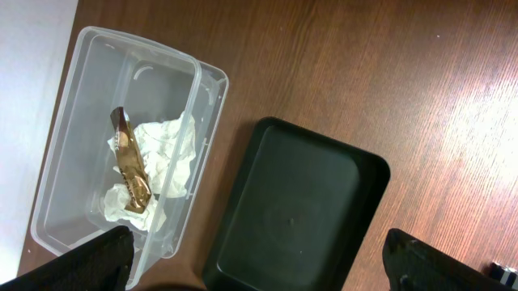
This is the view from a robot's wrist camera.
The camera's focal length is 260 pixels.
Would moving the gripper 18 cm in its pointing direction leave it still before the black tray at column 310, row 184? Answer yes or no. yes
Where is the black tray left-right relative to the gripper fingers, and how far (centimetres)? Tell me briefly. Best guess: 7.7 cm right.
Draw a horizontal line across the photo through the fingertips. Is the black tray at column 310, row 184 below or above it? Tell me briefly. The black tray at column 310, row 184 appears above the fingertips in the photo.
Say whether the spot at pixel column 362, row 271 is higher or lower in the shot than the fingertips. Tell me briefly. In the shot, the spot at pixel column 362, row 271 appears lower than the fingertips.
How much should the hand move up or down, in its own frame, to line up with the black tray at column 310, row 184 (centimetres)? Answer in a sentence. Go 14.1 cm down.
